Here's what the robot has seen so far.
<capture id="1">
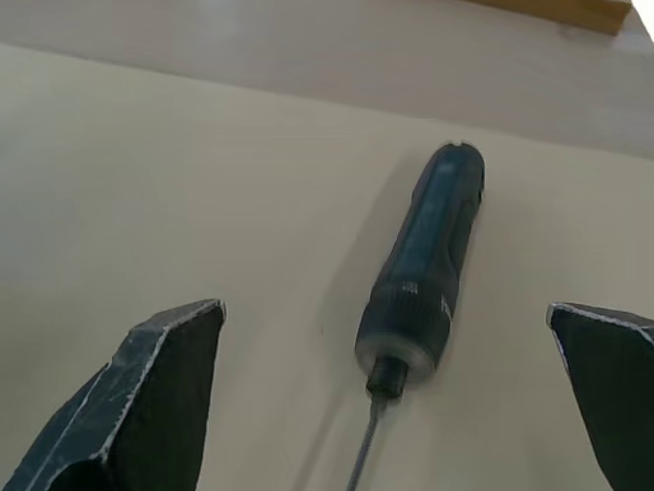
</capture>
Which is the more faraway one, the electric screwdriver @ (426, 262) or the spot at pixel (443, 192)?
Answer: spot at pixel (443, 192)
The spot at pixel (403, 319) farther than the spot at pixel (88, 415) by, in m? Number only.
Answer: 0.121
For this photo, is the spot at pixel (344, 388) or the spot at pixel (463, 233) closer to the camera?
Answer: spot at pixel (344, 388)
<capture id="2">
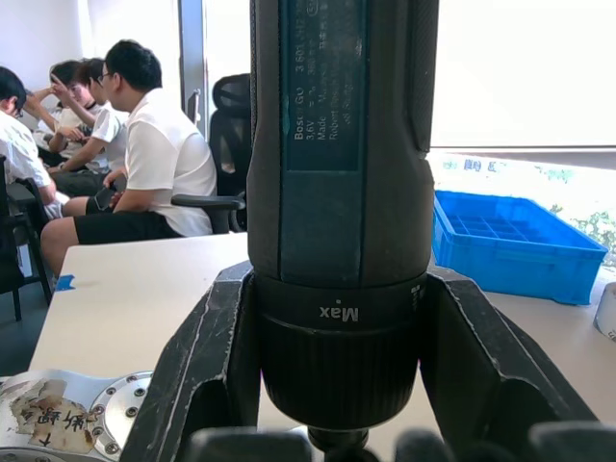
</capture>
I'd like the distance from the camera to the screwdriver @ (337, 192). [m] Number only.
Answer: 0.067
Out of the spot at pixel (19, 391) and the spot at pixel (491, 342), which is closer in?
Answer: spot at pixel (491, 342)
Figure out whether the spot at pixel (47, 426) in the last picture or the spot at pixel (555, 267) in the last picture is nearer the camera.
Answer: spot at pixel (47, 426) in the last picture
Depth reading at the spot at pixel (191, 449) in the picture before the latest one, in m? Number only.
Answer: 0.081
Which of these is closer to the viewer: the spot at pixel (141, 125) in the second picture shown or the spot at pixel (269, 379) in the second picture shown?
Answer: spot at pixel (269, 379) in the second picture shown
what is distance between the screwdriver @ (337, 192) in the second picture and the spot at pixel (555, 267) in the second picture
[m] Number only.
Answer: 0.534
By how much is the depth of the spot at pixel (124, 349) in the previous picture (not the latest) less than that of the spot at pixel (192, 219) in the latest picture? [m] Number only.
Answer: 1.250
